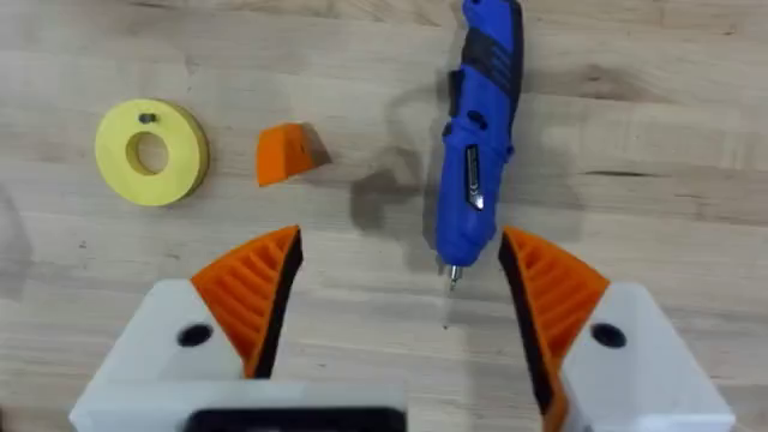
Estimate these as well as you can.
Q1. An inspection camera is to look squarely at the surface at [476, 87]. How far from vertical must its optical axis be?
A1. 17°

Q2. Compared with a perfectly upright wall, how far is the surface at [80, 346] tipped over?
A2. 90°

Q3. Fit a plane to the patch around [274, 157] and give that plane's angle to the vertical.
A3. 40°

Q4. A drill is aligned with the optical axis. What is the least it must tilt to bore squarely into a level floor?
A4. 12°

